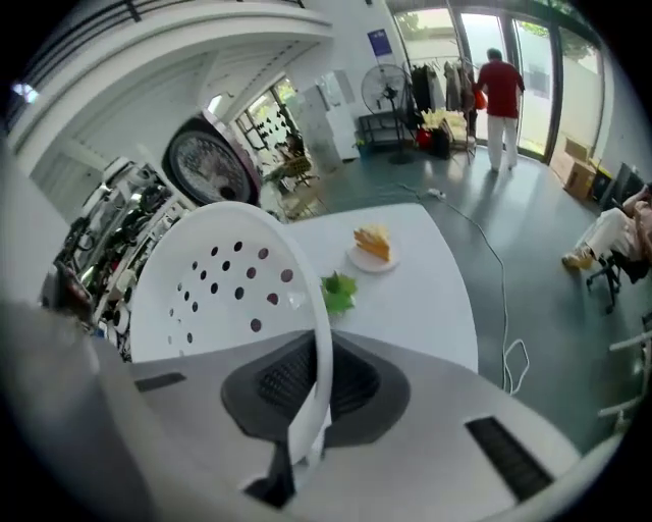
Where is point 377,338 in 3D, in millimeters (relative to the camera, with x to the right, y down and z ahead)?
(104, 165, 276)

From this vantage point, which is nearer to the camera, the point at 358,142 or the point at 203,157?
the point at 203,157

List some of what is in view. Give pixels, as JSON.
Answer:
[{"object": "steamer tray", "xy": [219, 285]}]

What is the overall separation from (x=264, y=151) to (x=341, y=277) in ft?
21.33

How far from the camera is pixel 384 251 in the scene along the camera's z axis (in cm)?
35.1

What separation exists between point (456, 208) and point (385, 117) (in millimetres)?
2199

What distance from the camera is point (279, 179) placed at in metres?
3.24

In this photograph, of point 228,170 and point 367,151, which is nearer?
point 228,170

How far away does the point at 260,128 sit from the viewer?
4129 millimetres

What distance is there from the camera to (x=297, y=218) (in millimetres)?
2516

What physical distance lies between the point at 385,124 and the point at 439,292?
3280 mm

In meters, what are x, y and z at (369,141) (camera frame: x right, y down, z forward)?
(0.895, -2.335, 2.636)

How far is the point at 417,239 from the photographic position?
376mm

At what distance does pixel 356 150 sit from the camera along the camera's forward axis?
268.1cm

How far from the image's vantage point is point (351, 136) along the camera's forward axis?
2.48m

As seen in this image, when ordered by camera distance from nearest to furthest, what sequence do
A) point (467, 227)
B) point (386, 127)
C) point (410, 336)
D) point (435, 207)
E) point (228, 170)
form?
point (410, 336), point (228, 170), point (467, 227), point (435, 207), point (386, 127)

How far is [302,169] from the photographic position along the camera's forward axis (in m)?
3.20

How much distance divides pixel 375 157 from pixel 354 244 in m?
2.99
